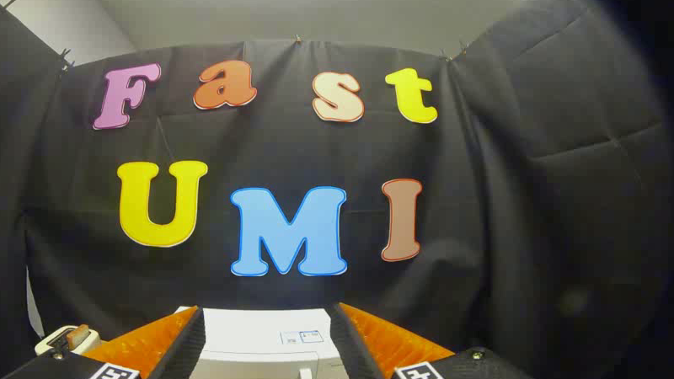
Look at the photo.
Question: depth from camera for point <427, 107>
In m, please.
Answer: approximately 0.999 m

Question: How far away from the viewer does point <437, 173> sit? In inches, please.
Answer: approximately 36.5 in

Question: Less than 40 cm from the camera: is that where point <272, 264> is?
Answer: no

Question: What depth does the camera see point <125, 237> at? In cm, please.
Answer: approximately 64.2 cm

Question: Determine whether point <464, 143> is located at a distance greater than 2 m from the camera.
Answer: no

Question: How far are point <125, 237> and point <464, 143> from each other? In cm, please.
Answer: approximately 123.0 cm

